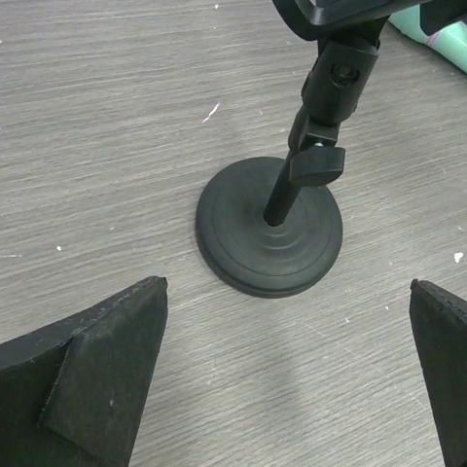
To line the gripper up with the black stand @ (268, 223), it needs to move 0.7 in left.
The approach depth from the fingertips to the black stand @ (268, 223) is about 4.7 in.
